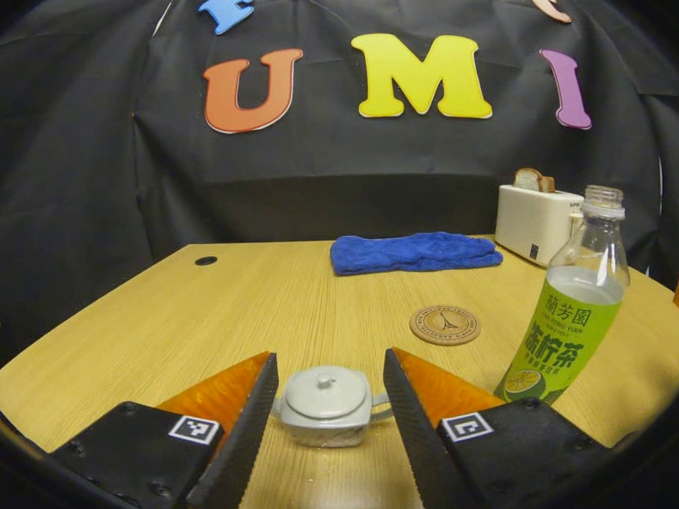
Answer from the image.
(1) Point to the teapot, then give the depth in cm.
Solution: [328, 404], 14.0 cm
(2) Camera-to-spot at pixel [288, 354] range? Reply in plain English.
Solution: Around 27.9 cm.
